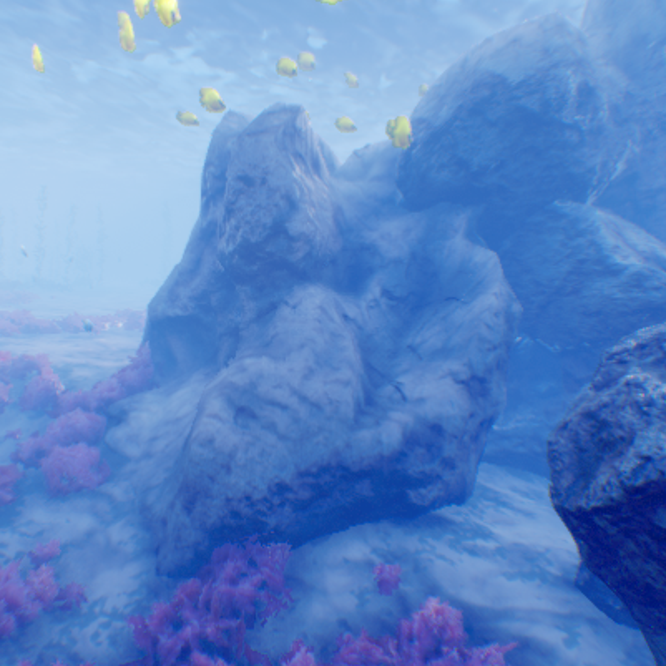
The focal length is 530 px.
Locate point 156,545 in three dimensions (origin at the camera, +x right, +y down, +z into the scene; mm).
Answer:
(-2861, 3388, 8381)

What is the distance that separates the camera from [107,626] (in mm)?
7308

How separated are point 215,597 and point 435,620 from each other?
289 centimetres

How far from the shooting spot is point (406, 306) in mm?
11653

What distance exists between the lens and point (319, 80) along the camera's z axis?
26.8 m

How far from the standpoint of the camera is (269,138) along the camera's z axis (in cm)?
998

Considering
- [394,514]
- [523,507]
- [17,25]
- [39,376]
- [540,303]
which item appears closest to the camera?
[394,514]

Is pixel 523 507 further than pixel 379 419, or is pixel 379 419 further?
pixel 523 507

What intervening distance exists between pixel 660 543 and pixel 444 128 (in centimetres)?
851

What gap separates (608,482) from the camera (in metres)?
5.18

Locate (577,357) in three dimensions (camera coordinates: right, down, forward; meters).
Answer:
(4.86, 0.46, 11.69)

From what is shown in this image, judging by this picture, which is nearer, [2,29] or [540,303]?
[540,303]

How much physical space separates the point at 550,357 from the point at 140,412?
923 cm

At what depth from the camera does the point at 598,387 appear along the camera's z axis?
6719 millimetres

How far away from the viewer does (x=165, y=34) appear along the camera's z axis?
2136 cm

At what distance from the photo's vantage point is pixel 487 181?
1133 centimetres

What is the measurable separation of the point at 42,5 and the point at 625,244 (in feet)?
71.2

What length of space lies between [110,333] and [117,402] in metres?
10.2

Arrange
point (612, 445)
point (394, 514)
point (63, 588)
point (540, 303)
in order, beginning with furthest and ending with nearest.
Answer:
point (540, 303), point (394, 514), point (63, 588), point (612, 445)

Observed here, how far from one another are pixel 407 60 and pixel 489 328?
18591 millimetres

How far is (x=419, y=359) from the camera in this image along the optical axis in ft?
33.6

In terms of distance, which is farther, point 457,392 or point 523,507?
point 523,507

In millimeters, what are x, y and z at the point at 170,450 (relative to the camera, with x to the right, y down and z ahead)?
(-3077, 2180, 9691)
